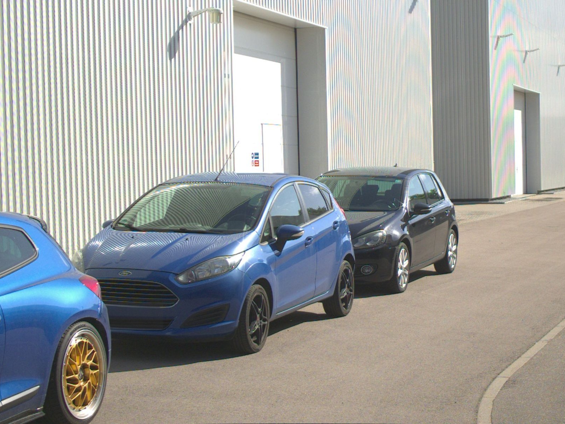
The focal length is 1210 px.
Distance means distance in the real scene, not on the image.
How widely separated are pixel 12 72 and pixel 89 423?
852cm

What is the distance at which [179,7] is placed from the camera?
748 inches

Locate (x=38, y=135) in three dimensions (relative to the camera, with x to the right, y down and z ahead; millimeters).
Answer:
(-3073, -962, 15272)

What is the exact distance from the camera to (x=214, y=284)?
9530 mm

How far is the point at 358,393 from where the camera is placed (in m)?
8.36

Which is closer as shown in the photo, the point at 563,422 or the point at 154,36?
the point at 563,422

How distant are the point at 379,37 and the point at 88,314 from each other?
74.4 feet

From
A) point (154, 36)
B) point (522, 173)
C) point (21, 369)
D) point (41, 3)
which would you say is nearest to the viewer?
point (21, 369)

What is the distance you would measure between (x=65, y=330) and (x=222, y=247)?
3.07 m

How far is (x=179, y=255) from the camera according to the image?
9.76 metres

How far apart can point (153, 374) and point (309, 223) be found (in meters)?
2.72

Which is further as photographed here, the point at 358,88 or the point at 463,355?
the point at 358,88

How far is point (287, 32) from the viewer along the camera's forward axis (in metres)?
25.2

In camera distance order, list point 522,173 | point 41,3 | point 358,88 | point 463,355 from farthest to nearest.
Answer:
point 522,173
point 358,88
point 41,3
point 463,355

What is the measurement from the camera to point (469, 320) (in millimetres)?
12345

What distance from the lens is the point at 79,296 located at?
7.13 meters

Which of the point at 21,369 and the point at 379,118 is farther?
the point at 379,118

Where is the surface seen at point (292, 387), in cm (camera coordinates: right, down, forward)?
(7, 125, 871)

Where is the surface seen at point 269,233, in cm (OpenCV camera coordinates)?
(-11, 18, 1035)

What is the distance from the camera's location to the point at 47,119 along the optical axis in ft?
50.8

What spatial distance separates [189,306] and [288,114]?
16054 millimetres

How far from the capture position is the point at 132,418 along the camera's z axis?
25.2ft

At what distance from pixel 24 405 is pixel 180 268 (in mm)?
3274
